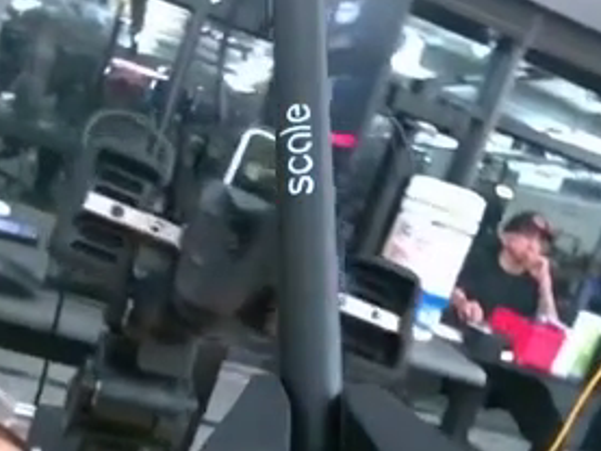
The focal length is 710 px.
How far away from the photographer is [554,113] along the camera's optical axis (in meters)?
3.72

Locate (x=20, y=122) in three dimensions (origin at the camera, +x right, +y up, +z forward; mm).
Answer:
(-1328, 487, 3302)

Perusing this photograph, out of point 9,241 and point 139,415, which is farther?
point 9,241

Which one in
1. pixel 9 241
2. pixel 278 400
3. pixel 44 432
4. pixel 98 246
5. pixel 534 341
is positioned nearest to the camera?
pixel 278 400

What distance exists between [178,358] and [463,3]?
340.7cm

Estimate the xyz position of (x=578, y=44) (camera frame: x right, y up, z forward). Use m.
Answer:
(1.367, 0.888, 3.652)

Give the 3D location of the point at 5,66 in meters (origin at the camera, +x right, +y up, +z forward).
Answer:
(-1.375, 0.740, 3.255)

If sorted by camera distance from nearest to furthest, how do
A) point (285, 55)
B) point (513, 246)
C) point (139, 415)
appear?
point (285, 55) → point (139, 415) → point (513, 246)

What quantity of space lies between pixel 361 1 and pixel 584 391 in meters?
1.83

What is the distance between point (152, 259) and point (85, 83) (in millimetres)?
3201

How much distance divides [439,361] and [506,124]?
297.4 centimetres

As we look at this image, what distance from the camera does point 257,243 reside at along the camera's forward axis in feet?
1.07

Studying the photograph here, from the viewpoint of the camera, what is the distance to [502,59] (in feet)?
11.91

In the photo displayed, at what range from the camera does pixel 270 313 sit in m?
0.32

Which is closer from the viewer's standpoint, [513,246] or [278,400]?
[278,400]

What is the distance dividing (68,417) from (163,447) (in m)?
0.07

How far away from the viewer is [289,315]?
4.07 inches

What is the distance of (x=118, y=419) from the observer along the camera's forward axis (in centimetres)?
46.4

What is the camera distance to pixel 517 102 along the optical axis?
3685 millimetres

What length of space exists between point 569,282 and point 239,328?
3576 mm

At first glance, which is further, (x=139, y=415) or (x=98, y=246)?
(x=139, y=415)

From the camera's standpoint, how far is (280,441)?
0.263 ft

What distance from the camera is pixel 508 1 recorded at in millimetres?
3566
